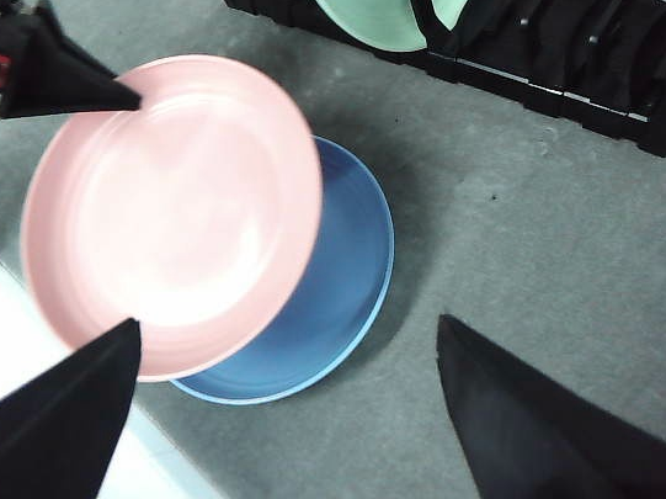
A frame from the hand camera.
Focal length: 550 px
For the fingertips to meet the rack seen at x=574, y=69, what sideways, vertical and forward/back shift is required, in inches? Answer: It needs 7.3 in to the right, 0.8 in up and 10.3 in forward.
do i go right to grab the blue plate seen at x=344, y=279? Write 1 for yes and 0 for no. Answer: 1
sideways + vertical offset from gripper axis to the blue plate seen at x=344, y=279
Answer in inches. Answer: To center the blue plate seen at x=344, y=279 on the tool axis, the gripper moves 1.5 in to the right and 4.3 in down.
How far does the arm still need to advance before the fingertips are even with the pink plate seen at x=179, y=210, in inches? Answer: About 9.0 in along the axis.
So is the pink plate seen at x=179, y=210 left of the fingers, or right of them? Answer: For the pink plate seen at x=179, y=210, it's left.
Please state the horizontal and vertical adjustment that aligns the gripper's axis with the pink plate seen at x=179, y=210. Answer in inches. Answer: The alignment correction needed for the pink plate seen at x=179, y=210 in gripper coordinates is 2.8 in to the left and 2.5 in down.
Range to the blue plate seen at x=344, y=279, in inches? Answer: The depth is 14.5 in.
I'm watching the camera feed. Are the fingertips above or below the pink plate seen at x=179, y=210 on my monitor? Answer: In the picture, the fingertips are below the pink plate seen at x=179, y=210.
